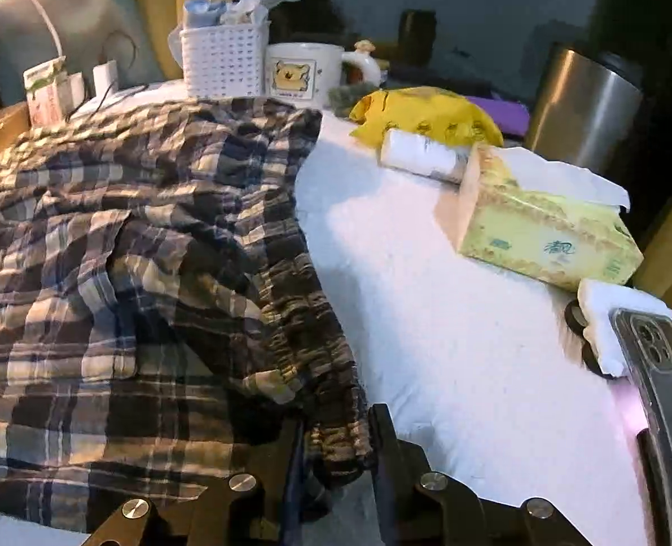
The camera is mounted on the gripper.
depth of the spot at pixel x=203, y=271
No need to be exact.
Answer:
14 centimeters or so.
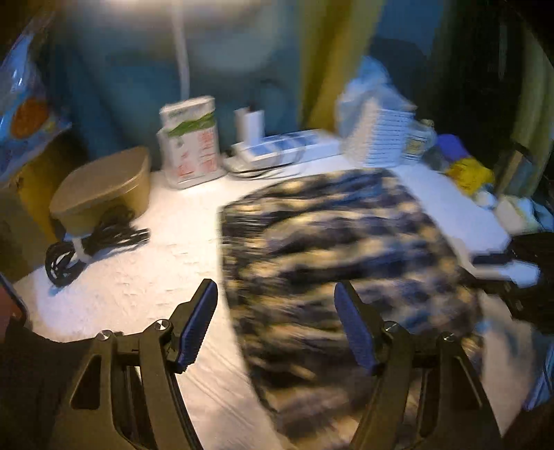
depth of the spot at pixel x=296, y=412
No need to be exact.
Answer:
10 centimeters or so.
